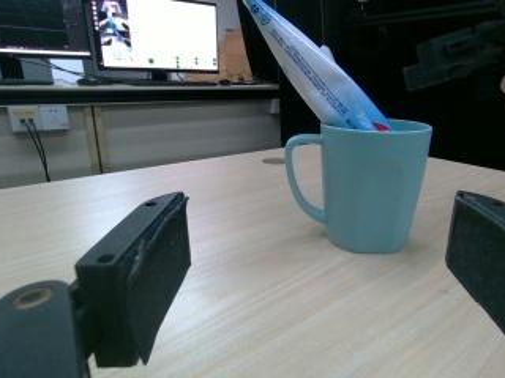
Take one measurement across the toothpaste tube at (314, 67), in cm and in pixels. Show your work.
Physical span ≈ 3.7 cm
Edges: (294, 85), (328, 55)
Apparent span = √((328 − 294)² + (85 − 55)²) = 45 px
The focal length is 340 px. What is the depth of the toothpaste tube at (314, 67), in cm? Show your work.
Distance from the camera = focal length × physical span ÷ apparent span = 340 × 3.7 ÷ 45 = 28.0 cm
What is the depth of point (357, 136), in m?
0.240
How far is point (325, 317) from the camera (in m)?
0.204
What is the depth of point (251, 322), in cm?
20.0
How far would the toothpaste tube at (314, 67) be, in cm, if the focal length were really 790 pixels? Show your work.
Distance from the camera = focal length × physical span ÷ apparent span = 790 × 3.7 ÷ 45 = 65.0 cm
